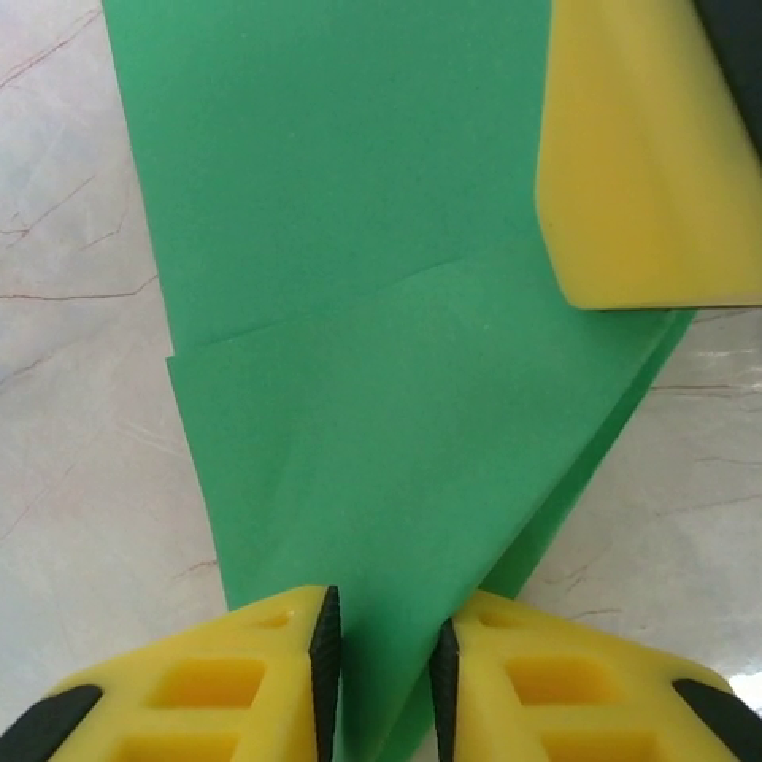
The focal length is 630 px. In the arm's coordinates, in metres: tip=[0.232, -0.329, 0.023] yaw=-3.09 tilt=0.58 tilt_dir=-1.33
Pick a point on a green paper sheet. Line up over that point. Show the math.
Green paper sheet: at (388, 318)
Where the gripper would land: (383, 618)
Error right in the image ≈ 0.001 m
Error up in the image ≈ 0.046 m
Image right, in the arm's axes = (cos(yaw), sin(yaw)) = (cos(-3.09), sin(-3.09)) = (-0.999, -0.052)
Image up, in the arm's axes = (-sin(yaw), cos(yaw)) = (0.052, -0.999)
Move = error right * image right + error up * image up = 0.001 * (-0.999, -0.052) + 0.046 * (0.052, -0.999) = (0.001, -0.046) m
Goal = tip + move = (0.232, -0.329) + (0.001, -0.046) = (0.233, -0.375) m
Distance to move = sqrt(0.001^2 + (-0.046)^2) = 0.046 m
Already lined up (within 0.02 m)? 0.046 >= 0.02, so no
